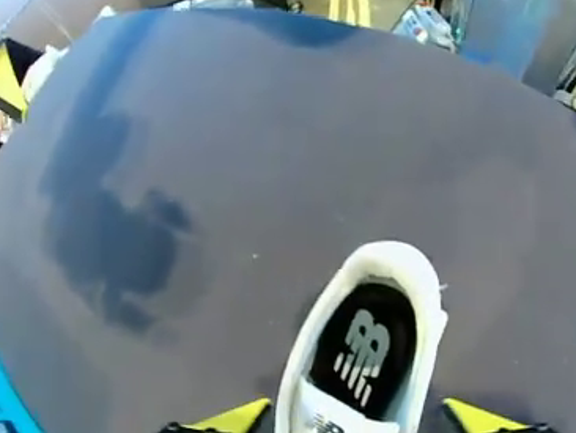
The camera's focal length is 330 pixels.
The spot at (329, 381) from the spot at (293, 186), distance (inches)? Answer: ~6.7 inches
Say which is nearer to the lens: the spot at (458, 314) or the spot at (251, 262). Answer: The spot at (458, 314)
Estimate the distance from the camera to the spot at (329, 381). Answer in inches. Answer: ~7.8 inches
